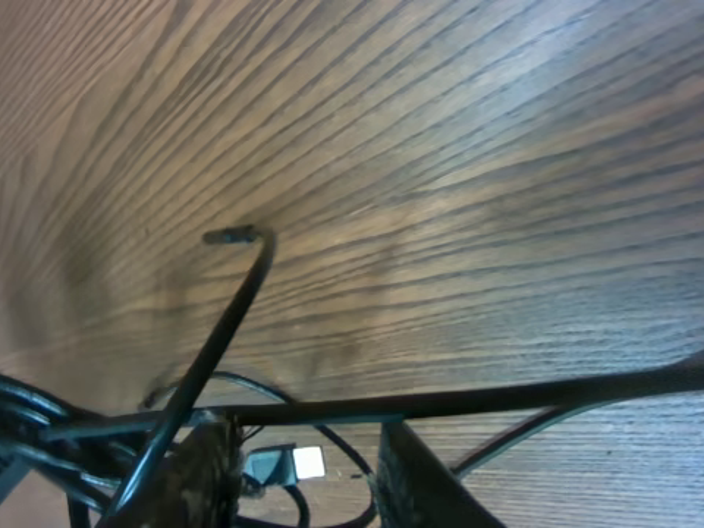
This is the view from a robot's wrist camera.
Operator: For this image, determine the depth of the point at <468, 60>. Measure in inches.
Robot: 6.4 inches
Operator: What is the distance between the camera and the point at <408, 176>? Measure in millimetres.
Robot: 187 millimetres
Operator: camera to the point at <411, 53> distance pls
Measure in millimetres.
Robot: 170 millimetres
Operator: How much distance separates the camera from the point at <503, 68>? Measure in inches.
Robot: 6.3 inches
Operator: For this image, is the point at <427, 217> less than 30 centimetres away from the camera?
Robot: Yep
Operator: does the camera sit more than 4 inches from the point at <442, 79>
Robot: Yep
